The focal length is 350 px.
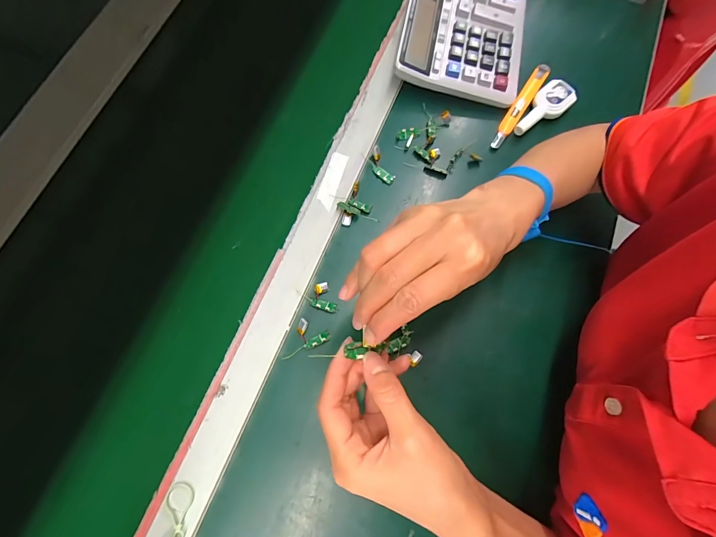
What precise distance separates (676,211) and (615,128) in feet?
0.335

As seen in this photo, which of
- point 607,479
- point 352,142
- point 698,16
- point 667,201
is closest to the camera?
point 607,479

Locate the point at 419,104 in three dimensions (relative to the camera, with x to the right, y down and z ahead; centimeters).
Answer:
(7.7, -20.6, 45.0)

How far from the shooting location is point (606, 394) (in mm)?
258

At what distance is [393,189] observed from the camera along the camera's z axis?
0.420 meters

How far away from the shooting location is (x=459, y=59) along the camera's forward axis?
0.435 m

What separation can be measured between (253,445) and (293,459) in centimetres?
4.0

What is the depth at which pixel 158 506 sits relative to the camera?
0.325 m

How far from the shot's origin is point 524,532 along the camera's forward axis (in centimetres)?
24.8

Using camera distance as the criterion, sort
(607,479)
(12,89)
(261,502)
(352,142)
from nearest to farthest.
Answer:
(607,479) → (261,502) → (352,142) → (12,89)

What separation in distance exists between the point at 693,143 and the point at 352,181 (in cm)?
29.6

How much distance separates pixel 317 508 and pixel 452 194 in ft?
1.183

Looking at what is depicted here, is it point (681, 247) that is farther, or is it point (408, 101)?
point (408, 101)

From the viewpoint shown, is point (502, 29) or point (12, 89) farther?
point (12, 89)

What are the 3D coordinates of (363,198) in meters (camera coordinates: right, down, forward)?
(0.007, -0.081, 0.413)

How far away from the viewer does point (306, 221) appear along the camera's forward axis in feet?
1.342

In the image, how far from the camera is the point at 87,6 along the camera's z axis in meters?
0.945

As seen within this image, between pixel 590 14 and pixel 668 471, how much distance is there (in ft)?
2.046

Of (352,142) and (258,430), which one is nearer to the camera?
(258,430)

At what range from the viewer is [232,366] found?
363 mm

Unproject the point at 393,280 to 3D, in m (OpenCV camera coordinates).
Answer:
(0.021, 0.007, 0.207)

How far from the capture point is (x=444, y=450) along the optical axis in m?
0.210

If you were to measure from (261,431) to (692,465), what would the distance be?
0.317 metres
